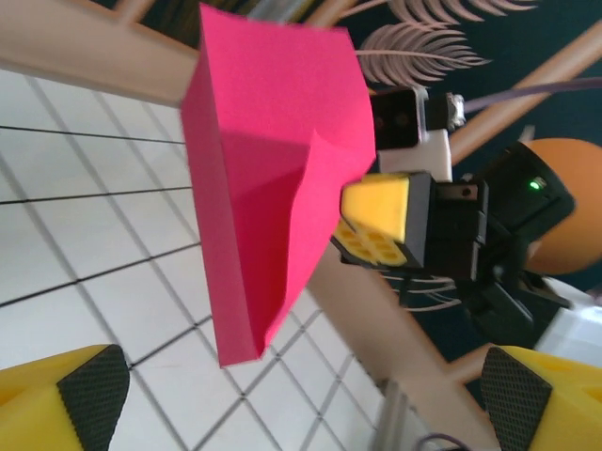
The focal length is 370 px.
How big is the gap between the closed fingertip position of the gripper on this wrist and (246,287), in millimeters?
64

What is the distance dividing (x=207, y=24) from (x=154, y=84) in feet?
2.066

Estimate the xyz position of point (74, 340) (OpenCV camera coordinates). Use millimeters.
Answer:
(-200, 101, 329)

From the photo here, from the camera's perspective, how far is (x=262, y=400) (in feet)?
1.497

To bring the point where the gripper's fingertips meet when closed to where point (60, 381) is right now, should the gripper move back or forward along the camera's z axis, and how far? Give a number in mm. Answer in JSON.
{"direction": "back", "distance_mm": 23}

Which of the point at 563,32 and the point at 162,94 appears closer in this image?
the point at 563,32

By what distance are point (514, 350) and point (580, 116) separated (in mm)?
665

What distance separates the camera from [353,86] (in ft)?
0.655

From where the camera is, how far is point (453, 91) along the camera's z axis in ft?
2.152

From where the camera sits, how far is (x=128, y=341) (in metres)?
0.368

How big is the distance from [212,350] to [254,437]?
0.107 metres

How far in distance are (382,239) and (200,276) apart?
358 millimetres

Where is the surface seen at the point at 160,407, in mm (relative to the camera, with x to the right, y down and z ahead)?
(-132, 171, 351)

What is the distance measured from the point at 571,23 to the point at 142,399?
779 mm

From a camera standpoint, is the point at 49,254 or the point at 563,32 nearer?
the point at 49,254

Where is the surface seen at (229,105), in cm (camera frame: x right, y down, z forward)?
(-3.0, -5.3, 16.0)

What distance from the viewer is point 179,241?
0.518m

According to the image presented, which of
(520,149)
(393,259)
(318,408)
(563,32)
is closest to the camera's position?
(393,259)

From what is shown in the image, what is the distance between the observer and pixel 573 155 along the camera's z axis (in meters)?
0.550

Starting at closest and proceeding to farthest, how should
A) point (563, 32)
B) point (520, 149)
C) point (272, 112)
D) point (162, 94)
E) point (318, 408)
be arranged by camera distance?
point (272, 112) < point (520, 149) < point (318, 408) < point (563, 32) < point (162, 94)

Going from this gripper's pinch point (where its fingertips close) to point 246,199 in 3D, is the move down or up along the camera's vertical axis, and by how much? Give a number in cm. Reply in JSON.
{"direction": "up", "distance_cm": 4.6}

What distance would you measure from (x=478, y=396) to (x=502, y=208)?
56.6cm

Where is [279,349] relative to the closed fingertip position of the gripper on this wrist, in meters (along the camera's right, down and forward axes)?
(-0.030, 0.144, 0.450)

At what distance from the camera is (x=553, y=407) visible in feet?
0.225

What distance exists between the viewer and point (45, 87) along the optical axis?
0.498 m

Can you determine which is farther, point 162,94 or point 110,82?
point 162,94

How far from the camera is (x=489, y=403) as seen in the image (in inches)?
3.56
